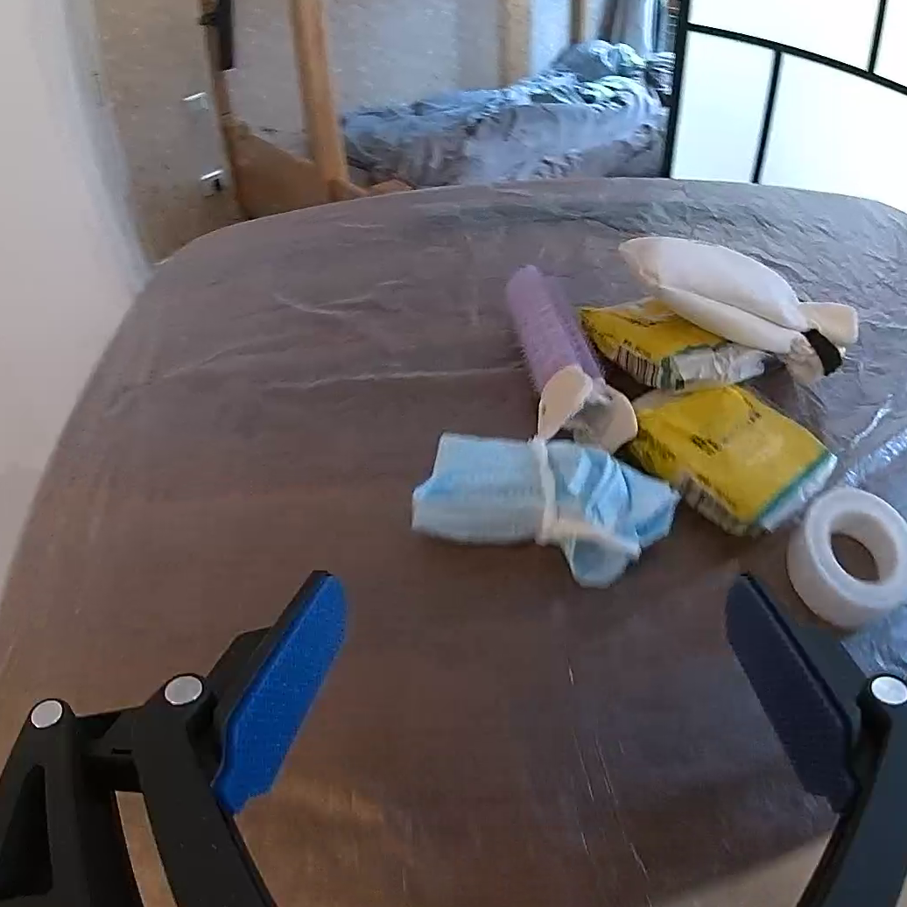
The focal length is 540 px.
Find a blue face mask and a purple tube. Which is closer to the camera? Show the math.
Blue face mask: pixel (491, 490), depth ≈ 16.2 cm
Purple tube: pixel (544, 320), depth ≈ 21.4 cm
Comparison: 16.2 < 21.4
Closer: blue face mask
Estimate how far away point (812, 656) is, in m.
0.076
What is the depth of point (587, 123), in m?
1.683
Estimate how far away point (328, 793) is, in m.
0.119
